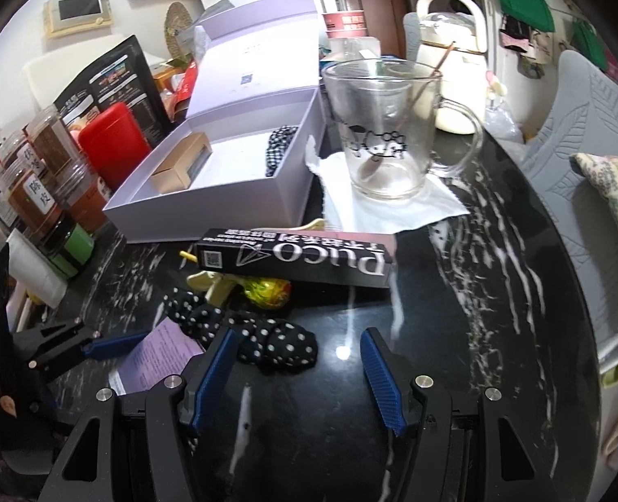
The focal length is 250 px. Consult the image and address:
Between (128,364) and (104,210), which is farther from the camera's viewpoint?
(104,210)

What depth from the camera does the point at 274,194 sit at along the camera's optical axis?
0.551 feet

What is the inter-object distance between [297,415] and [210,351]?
0.218 feet

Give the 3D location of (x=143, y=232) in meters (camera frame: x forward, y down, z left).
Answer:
(0.229, -0.023, 0.179)

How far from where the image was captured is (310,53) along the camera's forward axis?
290 mm

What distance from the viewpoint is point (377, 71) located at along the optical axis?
0.550 feet

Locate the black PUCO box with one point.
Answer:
[296,260]

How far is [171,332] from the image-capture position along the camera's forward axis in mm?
147

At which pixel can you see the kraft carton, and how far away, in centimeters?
(182, 166), 26.9 centimeters

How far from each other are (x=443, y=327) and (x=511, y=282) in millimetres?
68

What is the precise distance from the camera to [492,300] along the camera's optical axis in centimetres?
13.3

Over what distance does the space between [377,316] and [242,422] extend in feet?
0.34

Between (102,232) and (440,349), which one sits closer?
(440,349)

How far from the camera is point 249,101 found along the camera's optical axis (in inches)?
12.21

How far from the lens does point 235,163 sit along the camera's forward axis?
0.964 feet

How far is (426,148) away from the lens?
16.0 centimetres

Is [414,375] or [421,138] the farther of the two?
[421,138]

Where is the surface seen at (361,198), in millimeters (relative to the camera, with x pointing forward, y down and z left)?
(210, -46, -45)

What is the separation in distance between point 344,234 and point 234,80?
0.33 meters

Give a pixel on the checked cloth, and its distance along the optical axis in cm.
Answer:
[280,146], 25.0 cm
